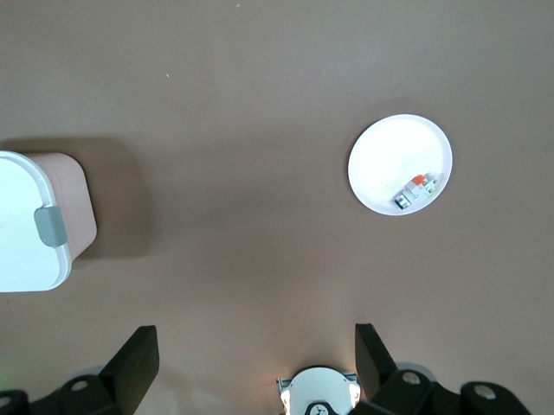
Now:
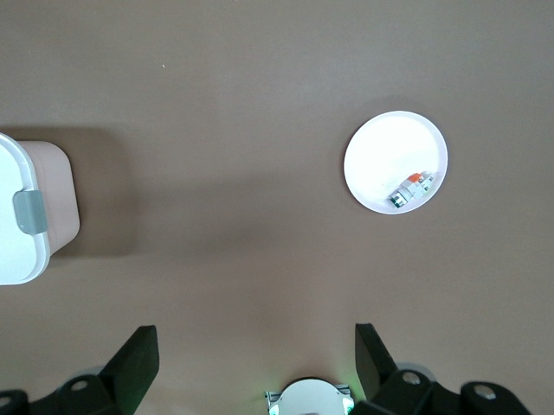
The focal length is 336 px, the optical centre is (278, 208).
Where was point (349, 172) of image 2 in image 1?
[353, 175]
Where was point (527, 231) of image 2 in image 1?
[532, 228]
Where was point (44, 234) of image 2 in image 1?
[65, 245]
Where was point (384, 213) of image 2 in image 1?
[388, 214]
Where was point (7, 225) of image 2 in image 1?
[30, 238]
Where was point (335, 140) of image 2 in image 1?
[339, 144]
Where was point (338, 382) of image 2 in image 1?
[346, 369]
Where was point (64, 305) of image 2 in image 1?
[87, 302]
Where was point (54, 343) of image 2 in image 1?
[80, 335]
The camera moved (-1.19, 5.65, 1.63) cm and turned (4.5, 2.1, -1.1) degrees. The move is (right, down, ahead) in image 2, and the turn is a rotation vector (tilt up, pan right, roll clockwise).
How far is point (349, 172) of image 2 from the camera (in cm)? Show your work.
Same point in image 1: (353, 175)
Lens distortion: small
With the camera's turn undone = (353, 175) rotated by (-4.5, -2.1, 1.1) degrees = (340, 203)
Parallax in y = 203 − 172 = 31 px
Pixels from centre = 203 − 208 = -5 px
Depth = (focal length × move down − pixels from centre × move ahead) ÷ parallax = (336 × 5.65 − (-5) × 1.63) ÷ 31 = (1898.4 − (-8.15)) ÷ 31 = 1906.55 ÷ 31 = 61.5 cm
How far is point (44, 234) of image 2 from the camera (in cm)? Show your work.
Same point in image 1: (65, 245)
Lens distortion: small
With the camera's turn undone = (65, 245) rotated by (-4.5, -2.1, 1.1) degrees = (44, 269)
Parallax in y = 269 − 234 = 35 px
Pixels from centre = 269 − 208 = 61 px
Depth = (focal length × move down − pixels from centre × move ahead) ÷ parallax = (336 × 5.65 − 61 × 1.63) ÷ 35 = (1898.4 − 99.43) ÷ 35 = 1798.97 ÷ 35 = 51.4 cm
